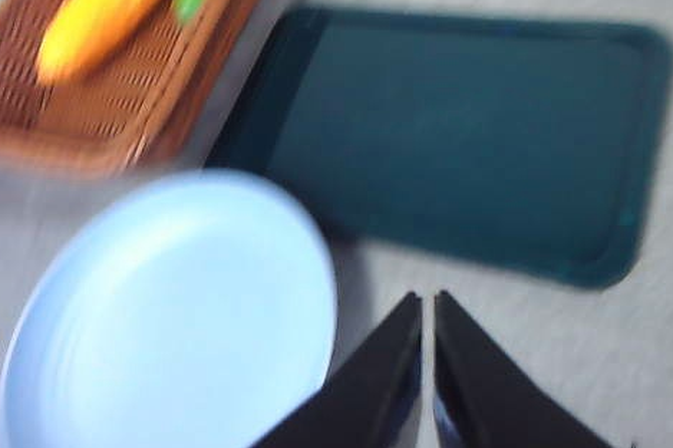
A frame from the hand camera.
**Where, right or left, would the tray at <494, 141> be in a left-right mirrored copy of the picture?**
Left.

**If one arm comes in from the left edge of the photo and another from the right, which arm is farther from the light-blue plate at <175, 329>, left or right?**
Right.

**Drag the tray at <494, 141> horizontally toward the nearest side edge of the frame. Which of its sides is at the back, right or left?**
Left.

